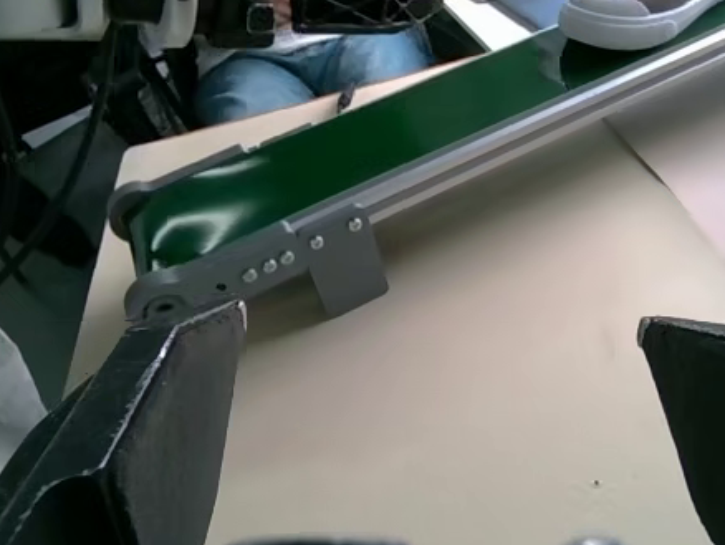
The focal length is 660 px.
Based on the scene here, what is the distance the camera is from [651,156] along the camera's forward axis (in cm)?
41.2

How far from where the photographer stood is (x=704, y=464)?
0.082 meters

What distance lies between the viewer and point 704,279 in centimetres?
33.0

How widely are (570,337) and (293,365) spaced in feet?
0.448

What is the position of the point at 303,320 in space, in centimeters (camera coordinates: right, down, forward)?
(-3.1, 2.6, 35.5)

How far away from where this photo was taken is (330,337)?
340 millimetres

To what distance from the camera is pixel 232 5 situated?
0.297 metres

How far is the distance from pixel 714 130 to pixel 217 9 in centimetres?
32.2

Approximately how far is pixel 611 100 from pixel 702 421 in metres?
0.334

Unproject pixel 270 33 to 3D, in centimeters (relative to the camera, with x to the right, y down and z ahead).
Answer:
(-4.2, -11.1, 31.1)

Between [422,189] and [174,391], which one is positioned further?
[422,189]

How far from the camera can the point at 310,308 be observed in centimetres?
36.1

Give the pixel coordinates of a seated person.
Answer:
[323, 43]

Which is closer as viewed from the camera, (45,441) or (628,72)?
(45,441)

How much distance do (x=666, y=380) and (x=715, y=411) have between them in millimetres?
15

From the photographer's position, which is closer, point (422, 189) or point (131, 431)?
point (131, 431)

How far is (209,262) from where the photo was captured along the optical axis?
307 millimetres

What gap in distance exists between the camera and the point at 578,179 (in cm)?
40.9
